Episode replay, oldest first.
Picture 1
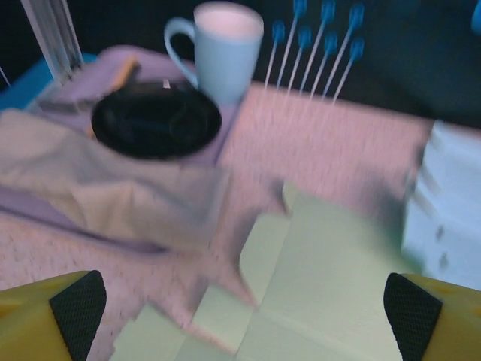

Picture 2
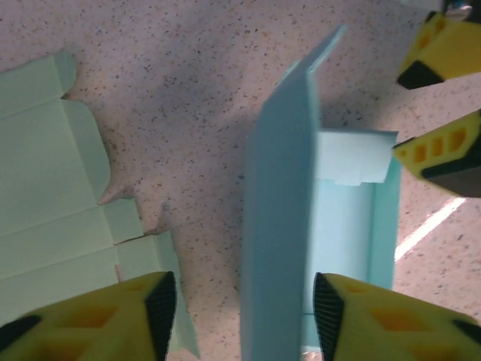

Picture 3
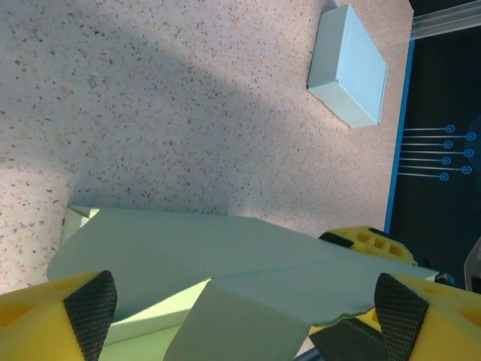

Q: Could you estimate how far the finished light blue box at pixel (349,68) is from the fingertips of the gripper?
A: 35.5 cm
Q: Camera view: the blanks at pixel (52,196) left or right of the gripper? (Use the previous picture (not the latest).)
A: left
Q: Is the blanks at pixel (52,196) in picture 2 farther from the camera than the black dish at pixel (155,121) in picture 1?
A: no
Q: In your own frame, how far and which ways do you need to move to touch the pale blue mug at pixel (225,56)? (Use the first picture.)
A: left 2.4 cm; up 4.6 cm; forward 29.8 cm
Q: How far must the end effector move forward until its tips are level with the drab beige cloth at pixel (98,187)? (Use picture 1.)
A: 14.1 cm
